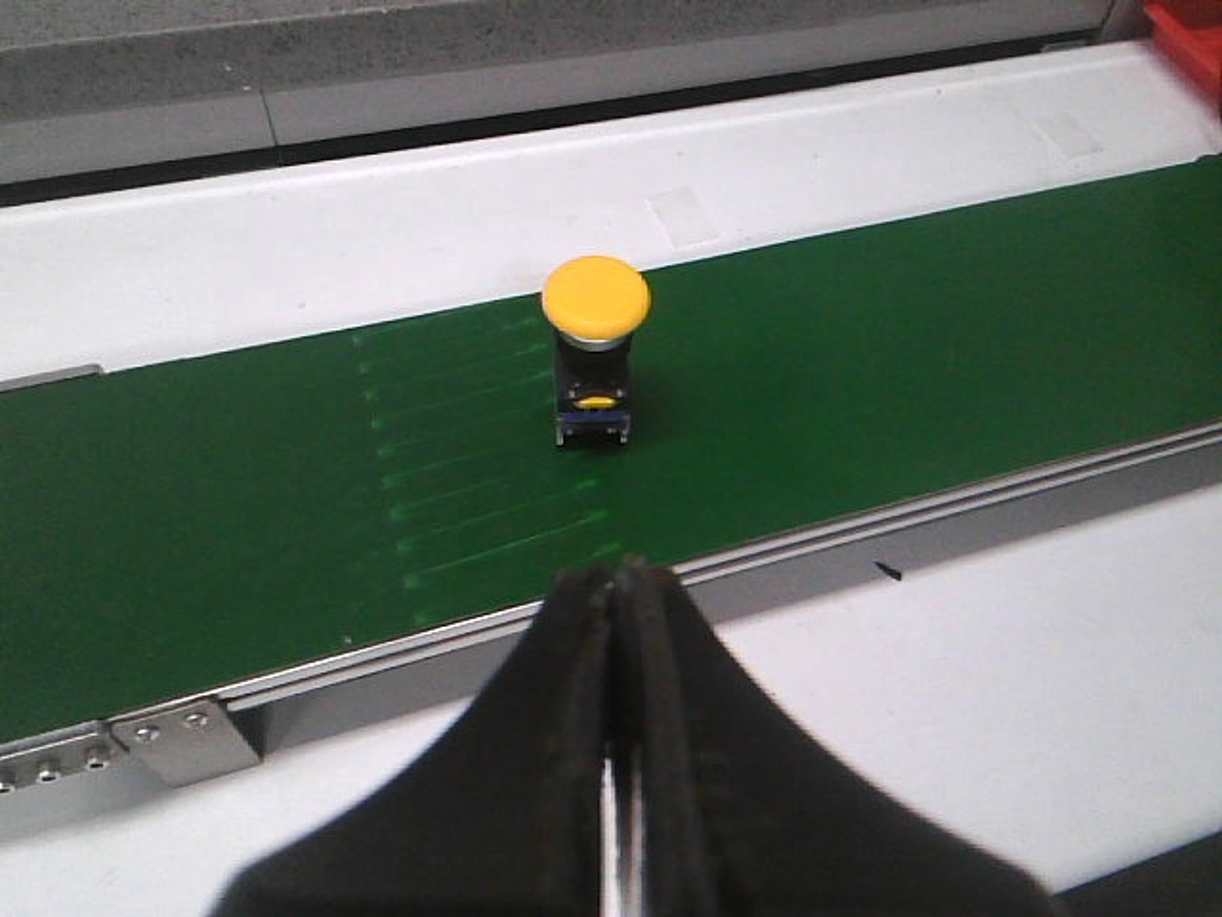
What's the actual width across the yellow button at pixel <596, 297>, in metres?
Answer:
0.036 metres
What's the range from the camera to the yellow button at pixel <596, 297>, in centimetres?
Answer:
31.7 centimetres
